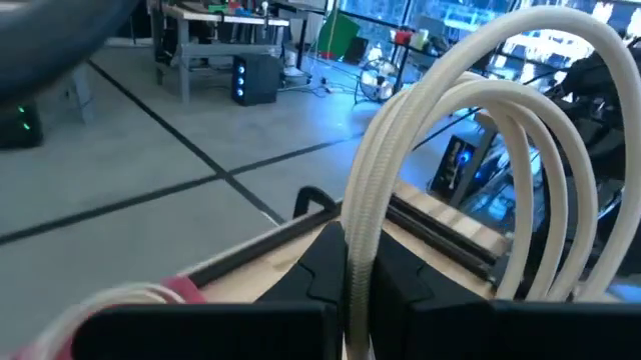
What is the true 3D distance from the spot at pixel (x=516, y=87) to the spot at pixel (x=298, y=145)? Use feet. Leave out the unit.
9.6
Between the spot at pixel (x=130, y=50) and the spot at pixel (x=259, y=165), how far is it? Use feet. Leave out the unit.
11.3
Out of the spot at pixel (x=226, y=196) and the spot at pixel (x=298, y=145), which is closer in?
spot at pixel (x=226, y=196)
Please tell me whether the spot at pixel (x=259, y=165) or the spot at pixel (x=516, y=87) is farther from the camera.
spot at pixel (x=259, y=165)
What's the camera's distance to the spot at pixel (x=610, y=40)? Use feet. Leave out the unit.
0.4
Which of the two, the spot at pixel (x=130, y=50) or the spot at pixel (x=266, y=68), is further from the camera?
spot at pixel (x=130, y=50)
